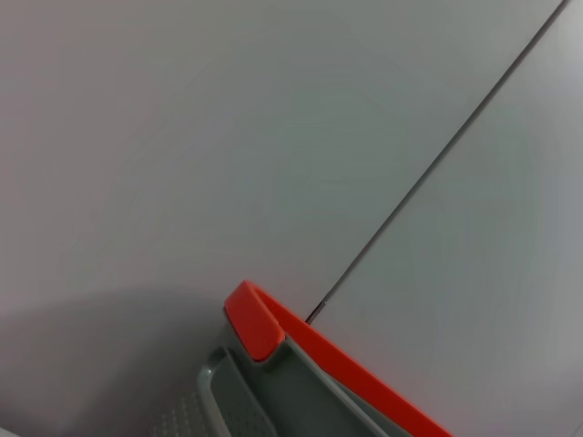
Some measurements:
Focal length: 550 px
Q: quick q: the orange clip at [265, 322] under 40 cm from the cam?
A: yep
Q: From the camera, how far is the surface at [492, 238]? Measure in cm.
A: 56 cm
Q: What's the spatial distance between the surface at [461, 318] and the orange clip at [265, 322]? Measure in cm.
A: 31 cm
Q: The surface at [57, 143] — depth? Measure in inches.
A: 16 in
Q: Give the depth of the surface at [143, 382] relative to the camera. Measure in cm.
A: 45 cm
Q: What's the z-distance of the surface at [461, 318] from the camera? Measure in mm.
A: 563 mm
